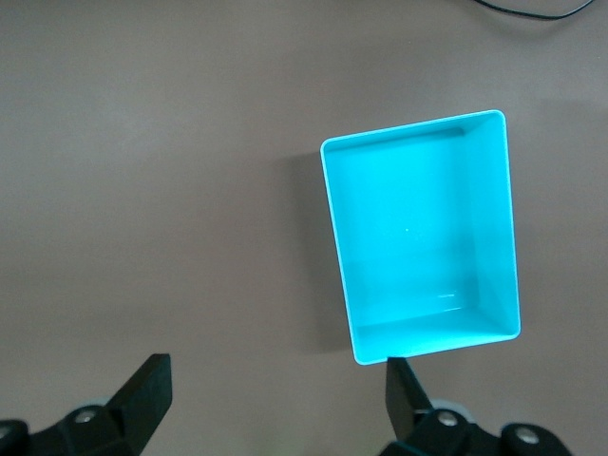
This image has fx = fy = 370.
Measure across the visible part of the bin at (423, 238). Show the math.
Physical size: about 26.0 cm
Opposite edges: (337, 253), (513, 223)
Size in pixels = sqrt((513 - 337)^2 + (253 - 223)^2) = 179 px
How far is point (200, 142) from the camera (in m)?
0.569
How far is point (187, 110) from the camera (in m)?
0.561
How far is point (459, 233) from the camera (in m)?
0.601
